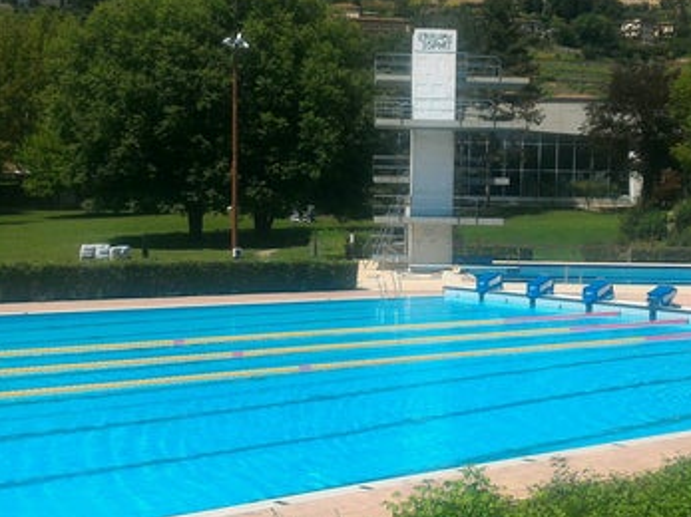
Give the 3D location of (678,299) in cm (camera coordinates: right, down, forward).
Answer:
(805, 99, 2966)

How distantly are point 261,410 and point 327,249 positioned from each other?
2929cm

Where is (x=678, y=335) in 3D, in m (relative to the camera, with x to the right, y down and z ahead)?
(6.44, 1.49, 23.75)

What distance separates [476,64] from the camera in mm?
43165

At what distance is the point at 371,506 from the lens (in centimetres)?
898

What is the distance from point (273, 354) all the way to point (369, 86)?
34.2 metres

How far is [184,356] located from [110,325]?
5071 mm

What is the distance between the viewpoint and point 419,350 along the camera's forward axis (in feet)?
70.7

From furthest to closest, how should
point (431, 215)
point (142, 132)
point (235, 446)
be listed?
point (142, 132)
point (431, 215)
point (235, 446)

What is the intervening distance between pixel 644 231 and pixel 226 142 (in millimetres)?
16759

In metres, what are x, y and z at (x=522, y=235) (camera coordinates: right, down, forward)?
(7.67, -0.99, 53.38)

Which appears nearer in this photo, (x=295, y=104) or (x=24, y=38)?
(x=295, y=104)

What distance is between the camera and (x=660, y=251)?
40.7m

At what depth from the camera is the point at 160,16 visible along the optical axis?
51511mm

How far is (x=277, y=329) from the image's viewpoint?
81.2 ft

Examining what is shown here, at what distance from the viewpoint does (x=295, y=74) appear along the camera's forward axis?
167 feet

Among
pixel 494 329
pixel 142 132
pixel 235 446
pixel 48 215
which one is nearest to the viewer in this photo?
pixel 235 446

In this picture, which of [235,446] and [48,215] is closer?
[235,446]

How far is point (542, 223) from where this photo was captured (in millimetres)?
59125

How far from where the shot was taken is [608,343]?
887 inches

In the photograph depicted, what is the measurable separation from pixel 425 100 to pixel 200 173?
12.9 m

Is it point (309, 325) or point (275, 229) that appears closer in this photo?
point (309, 325)

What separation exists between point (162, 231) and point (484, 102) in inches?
685
